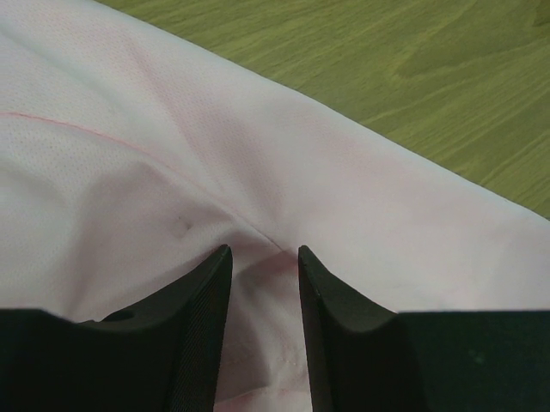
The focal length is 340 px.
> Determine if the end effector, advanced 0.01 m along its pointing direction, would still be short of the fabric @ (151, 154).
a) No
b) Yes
b
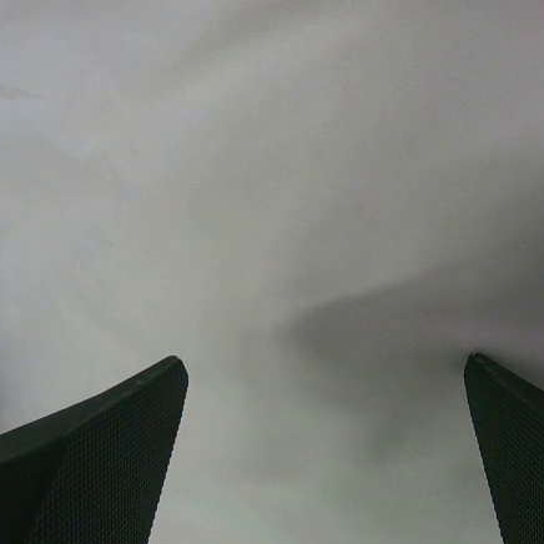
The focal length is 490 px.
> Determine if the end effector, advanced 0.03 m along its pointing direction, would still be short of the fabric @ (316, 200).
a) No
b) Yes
b
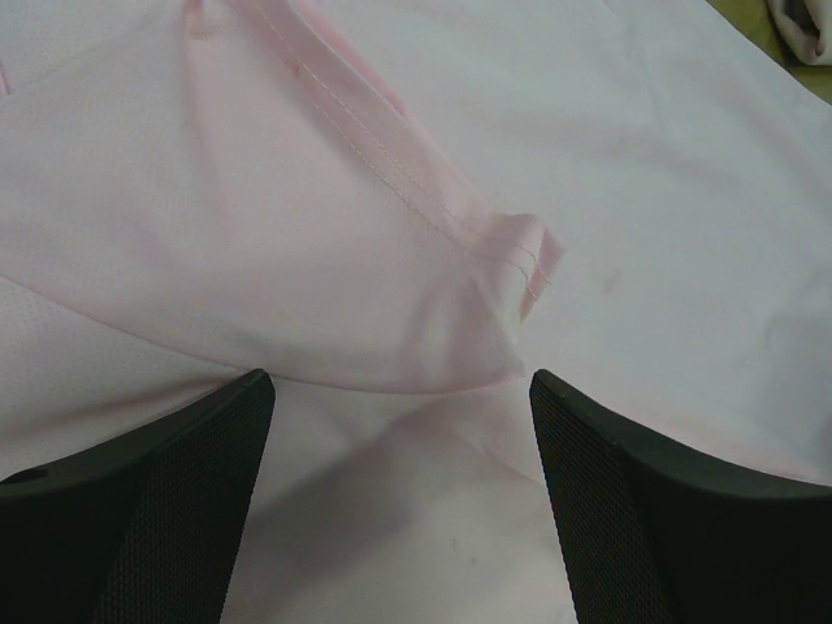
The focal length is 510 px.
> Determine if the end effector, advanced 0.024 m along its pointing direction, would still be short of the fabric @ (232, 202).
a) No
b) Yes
b
